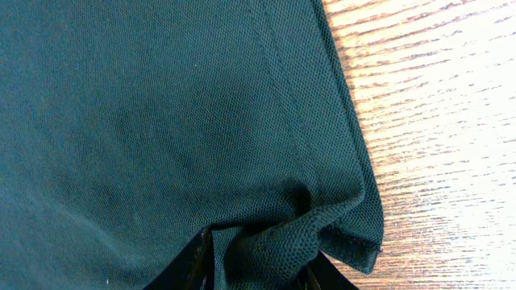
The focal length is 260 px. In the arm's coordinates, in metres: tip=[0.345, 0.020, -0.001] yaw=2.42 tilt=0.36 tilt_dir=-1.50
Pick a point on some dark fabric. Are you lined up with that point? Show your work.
Dark fabric: pixel (180, 129)
Spot straight below the gripper: (255, 240)
Gap right in the picture ≈ -0.034 m
Gap up in the picture ≈ 0.038 m
Picture right, in the arm's axes = (cos(yaw), sin(yaw)) = (cos(2.42), sin(2.42)) = (-0.751, 0.661)
Picture up, in the arm's axes = (-sin(yaw), cos(yaw)) = (-0.661, -0.751)
Move = gap right × picture right + gap up × picture up = -0.034 × (-0.751, 0.661) + 0.038 × (-0.661, -0.751) = (0.000, -0.051) m
Goal = tip + move = (0.345, 0.020) + (0.000, -0.051) = (0.345, -0.031) m
Distance to move = √(0.000² + (-0.051)²) = 0.051 m
Lined up (within 0.02 m)? 0.051 ≥ 0.02, so no
